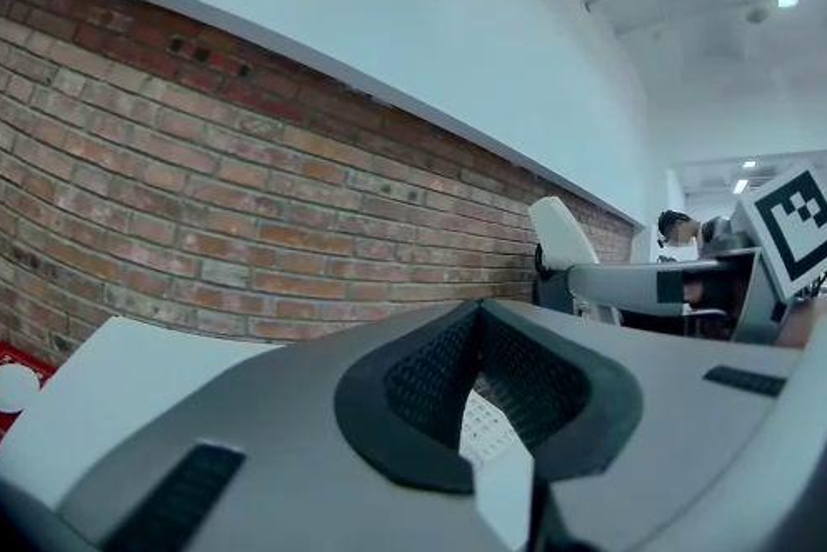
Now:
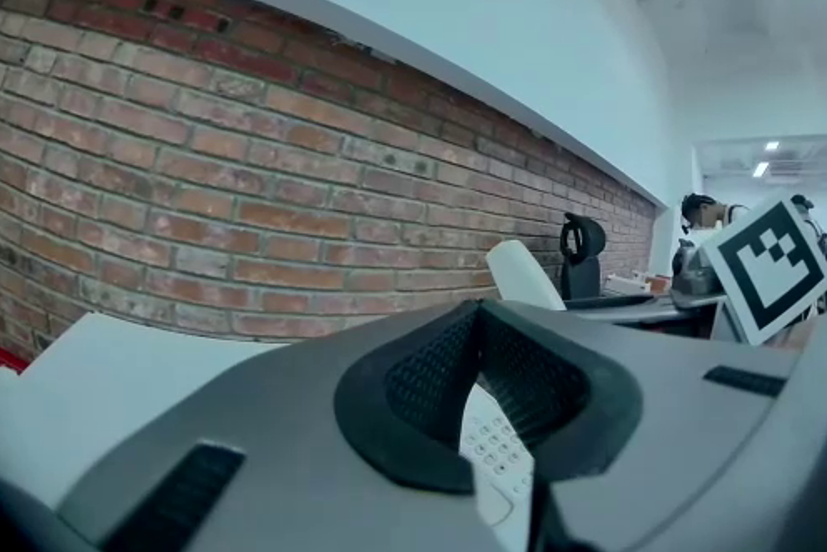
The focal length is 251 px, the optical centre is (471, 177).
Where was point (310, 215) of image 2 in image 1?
[319, 236]
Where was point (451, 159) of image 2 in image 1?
[438, 188]
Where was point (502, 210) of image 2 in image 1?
[483, 232]
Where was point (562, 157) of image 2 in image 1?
[538, 184]
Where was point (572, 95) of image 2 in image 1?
[546, 130]
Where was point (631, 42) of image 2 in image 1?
[607, 74]
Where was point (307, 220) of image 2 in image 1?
[317, 240]
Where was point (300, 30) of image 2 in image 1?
[312, 78]
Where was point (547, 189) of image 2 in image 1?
[524, 212]
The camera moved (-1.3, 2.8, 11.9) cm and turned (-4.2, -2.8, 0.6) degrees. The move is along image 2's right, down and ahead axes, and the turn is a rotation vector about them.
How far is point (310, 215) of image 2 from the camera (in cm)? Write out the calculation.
In image 1: (319, 236)
Lens distortion: too large to triangulate
Depth by eye ≈ 46.8 cm
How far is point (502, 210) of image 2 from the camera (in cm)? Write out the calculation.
In image 1: (483, 232)
Lens distortion: small
Corrected for the turn = (483, 232) rotated by (4.2, 2.8, -0.6) degrees = (496, 213)
Disparity in x = 496 - 502 = -6 px, too small to triangulate
Depth by eye ≈ 81.2 cm
